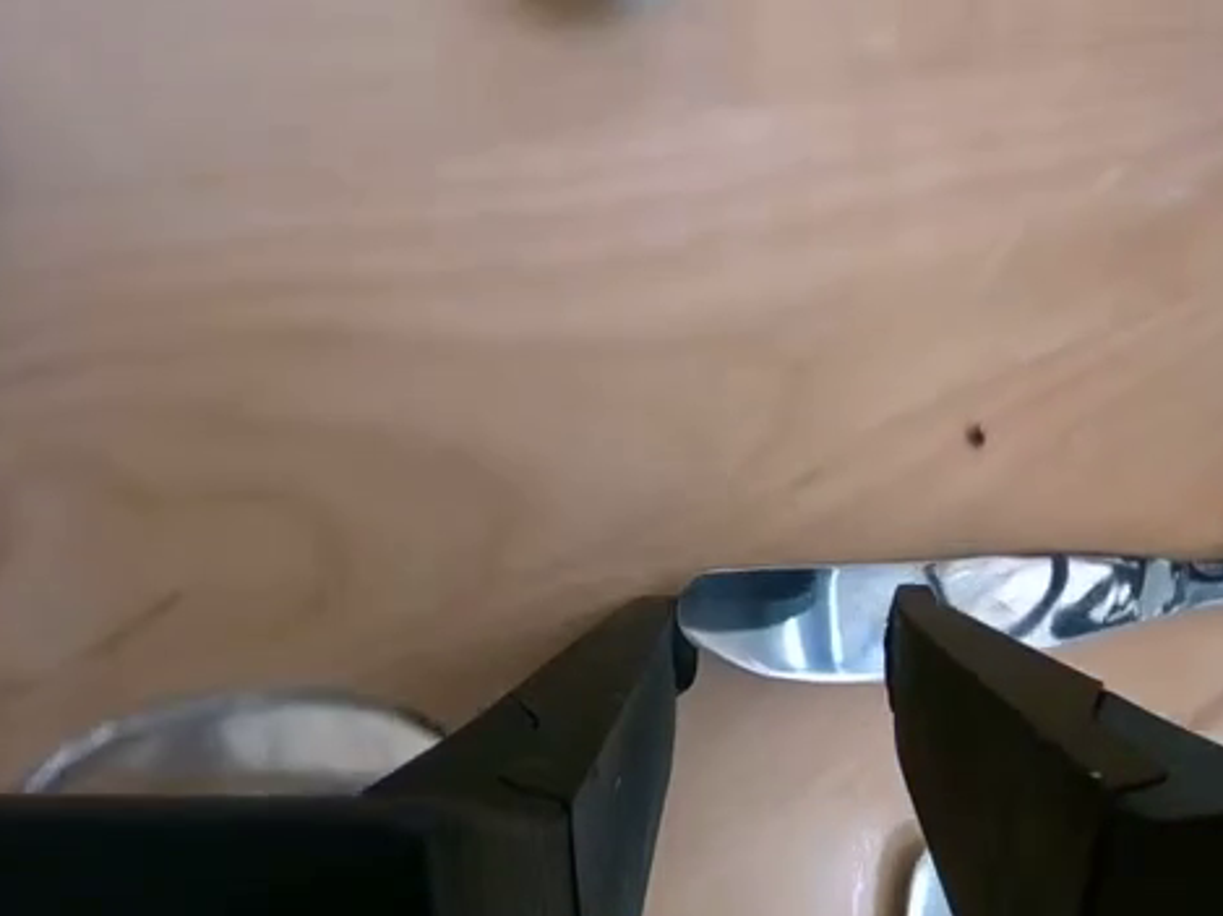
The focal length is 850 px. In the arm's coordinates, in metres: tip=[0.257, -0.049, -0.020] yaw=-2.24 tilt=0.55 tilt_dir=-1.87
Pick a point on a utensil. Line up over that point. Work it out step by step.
Utensil: pixel (786, 622)
Going straight down, the gripper lands at: (770, 625)
Gap right in the image ≈ 0.001 m
Gap up in the image ≈ 0.000 m
Image right, in the arm's axes = (cos(yaw), sin(yaw)) = (cos(-2.24), sin(-2.24)) = (-0.620, -0.784)
Image up, in the arm's axes = (-sin(yaw), cos(yaw)) = (0.784, -0.620)
Move = gap right × image right + gap up × image up = 0.001 × (-0.620, -0.784) + 0.000 × (0.784, -0.620) = (-0.001, -0.001) m
Goal = tip + move = (0.257, -0.049) + (-0.001, -0.001) = (0.256, -0.050) m
Length of the move = √((-0.001)² + (-0.001)²) = 0.001 m
Lined up to begin with (within 0.02 m)? 0.001 < 0.02, so yes
